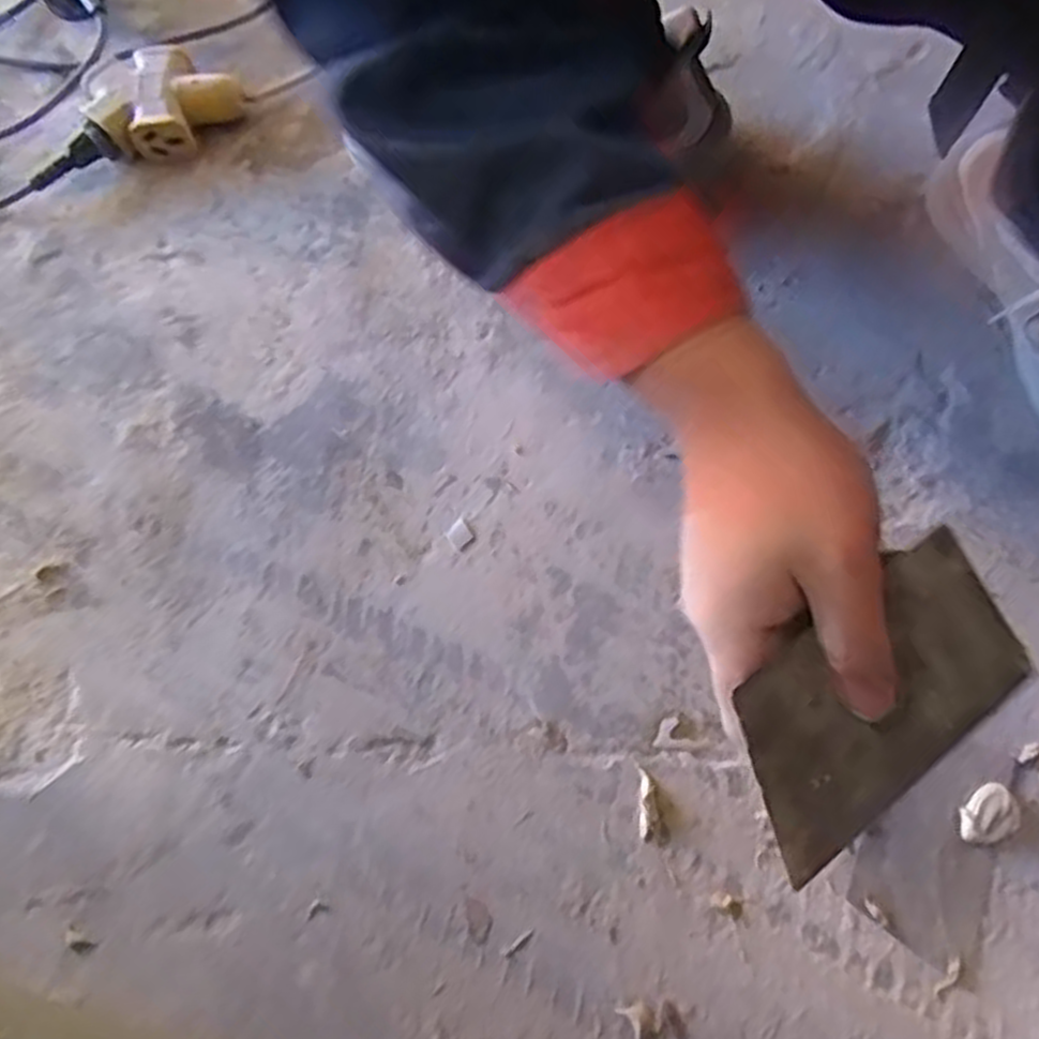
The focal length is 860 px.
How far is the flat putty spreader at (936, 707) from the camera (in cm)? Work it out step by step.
Endpoints: (945, 525), (796, 889)
True size ≈ 14.6 cm
Size in the image = sqrt((945 - 796)^2 + (889 - 525)^2) = 393 px
Distance = focal length * true size / size in the image = 860 * 14.6 / 393 = 31.9 cm
